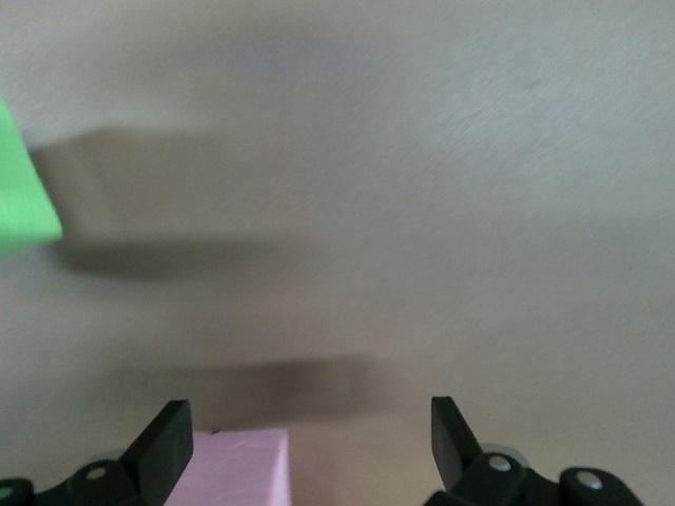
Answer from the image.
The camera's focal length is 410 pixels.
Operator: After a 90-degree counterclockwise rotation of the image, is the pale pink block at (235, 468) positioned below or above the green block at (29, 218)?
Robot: Above
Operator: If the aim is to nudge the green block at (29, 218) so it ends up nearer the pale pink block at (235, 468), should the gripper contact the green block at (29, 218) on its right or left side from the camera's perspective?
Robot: Left
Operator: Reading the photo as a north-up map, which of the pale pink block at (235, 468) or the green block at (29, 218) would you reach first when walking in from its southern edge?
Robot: The pale pink block
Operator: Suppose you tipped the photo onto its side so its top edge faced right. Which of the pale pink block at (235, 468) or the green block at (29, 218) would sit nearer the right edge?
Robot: The green block
